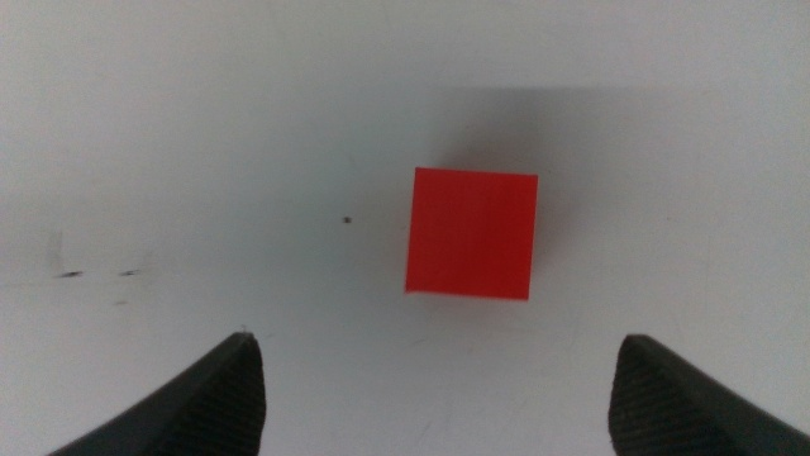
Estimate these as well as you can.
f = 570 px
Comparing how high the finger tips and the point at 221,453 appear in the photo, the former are higher.
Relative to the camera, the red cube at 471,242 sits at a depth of 22.4cm.
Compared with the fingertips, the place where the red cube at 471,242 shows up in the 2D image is higher.
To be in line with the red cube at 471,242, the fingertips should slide 1.9cm right.
